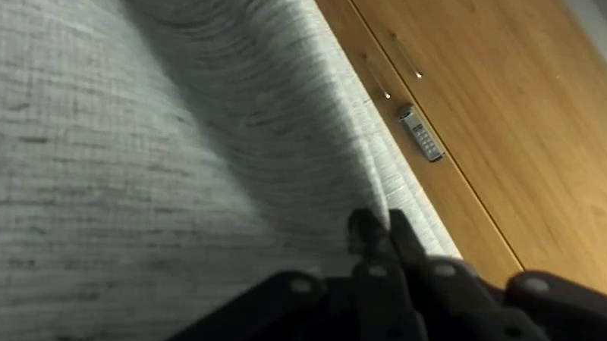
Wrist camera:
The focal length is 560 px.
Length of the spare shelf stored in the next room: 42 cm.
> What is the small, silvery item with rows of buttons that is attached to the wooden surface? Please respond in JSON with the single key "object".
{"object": "keypad lock"}
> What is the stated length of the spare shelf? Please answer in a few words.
42 cm.
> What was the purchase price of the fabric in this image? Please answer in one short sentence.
The price of the fabric cannot be determined from the photo.
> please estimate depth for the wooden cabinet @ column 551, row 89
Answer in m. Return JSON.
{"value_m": 1.109}
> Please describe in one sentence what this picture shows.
A black gripper is positioned at a streaky grey fabric, with wooden cabinet doors bearing metal handles and a small keypad device visible behind it.
